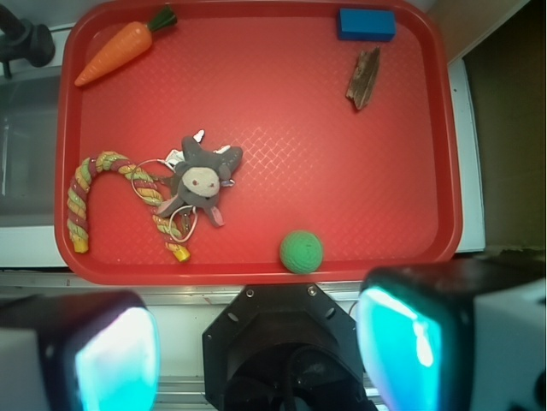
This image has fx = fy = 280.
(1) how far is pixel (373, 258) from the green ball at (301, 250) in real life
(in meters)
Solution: Straight line: 0.085 meters.
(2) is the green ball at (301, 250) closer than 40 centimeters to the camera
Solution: yes
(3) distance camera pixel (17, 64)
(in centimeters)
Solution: Looks like 30.5 centimeters.
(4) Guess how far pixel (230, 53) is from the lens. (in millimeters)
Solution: I'd estimate 300 millimeters.
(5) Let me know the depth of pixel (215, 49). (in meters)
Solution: About 0.300 meters.
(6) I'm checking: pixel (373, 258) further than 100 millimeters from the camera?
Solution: yes
